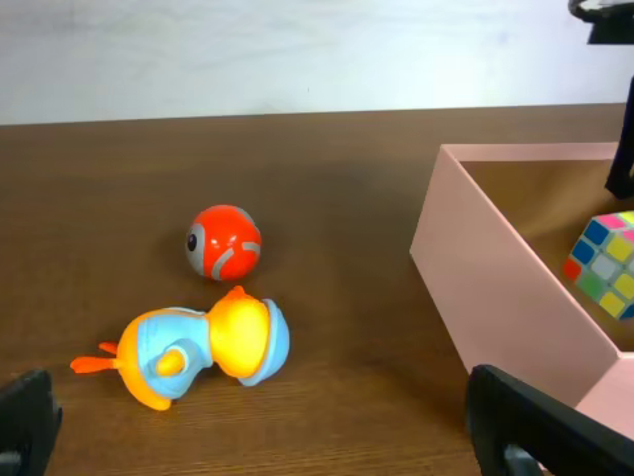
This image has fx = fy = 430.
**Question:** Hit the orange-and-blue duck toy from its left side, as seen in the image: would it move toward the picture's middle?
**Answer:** Yes

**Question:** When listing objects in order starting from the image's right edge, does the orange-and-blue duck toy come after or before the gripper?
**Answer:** After

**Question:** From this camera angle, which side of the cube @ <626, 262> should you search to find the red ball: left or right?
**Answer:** Left

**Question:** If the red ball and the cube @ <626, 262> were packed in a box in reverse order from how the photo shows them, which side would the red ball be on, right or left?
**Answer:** Right

